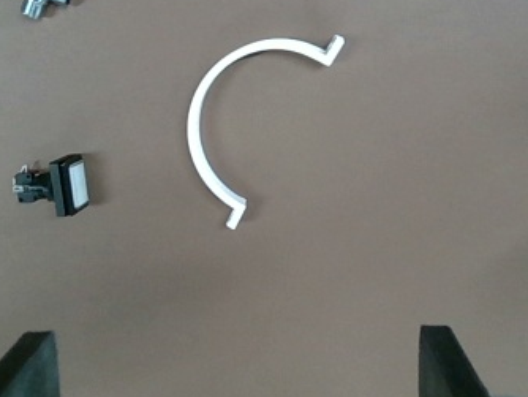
If the gripper were to line up with the curved strip at (326, 56), would it shift left or right?
right
Distance of the curved strip at (326, 56) from the lens (mm)?
540
Identify whether the end effector should move up or down in the wrist image to point at the curved strip at (326, 56).
up
